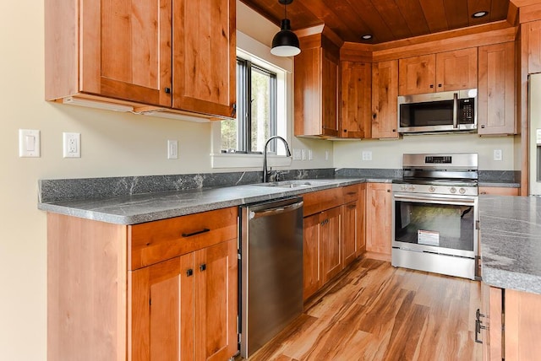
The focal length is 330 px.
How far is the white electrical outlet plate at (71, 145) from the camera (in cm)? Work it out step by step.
Endpoints: (71, 132), (71, 158)
Actual size ≈ 12.5 cm
Apparent size = 158 - 132 = 26 px
Distance = focal length · actual size / apparent size = 330 · 12.5 / 26 = 158.7 cm
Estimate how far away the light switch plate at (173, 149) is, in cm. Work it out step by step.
Endpoints: (172, 140), (172, 159)
Actual size ≈ 12.5 cm
Apparent size = 159 - 140 = 19 px
Distance = focal length · actual size / apparent size = 330 · 12.5 / 19 = 217.1 cm
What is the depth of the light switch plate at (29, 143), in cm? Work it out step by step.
Endpoints: (28, 129), (28, 157)
Actual size ≈ 12.5 cm
Apparent size = 157 - 129 = 28 px
Distance = focal length · actual size / apparent size = 330 · 12.5 / 28 = 147.3 cm
